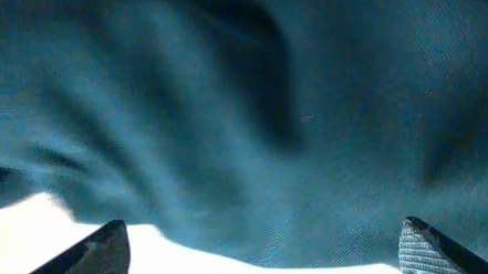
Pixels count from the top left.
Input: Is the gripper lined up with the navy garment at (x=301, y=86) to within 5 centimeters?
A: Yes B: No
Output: A
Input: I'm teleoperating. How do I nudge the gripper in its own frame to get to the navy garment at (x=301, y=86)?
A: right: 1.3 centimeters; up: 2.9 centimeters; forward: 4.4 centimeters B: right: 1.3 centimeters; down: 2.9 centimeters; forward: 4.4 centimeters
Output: A
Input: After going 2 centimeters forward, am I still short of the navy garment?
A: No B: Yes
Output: B
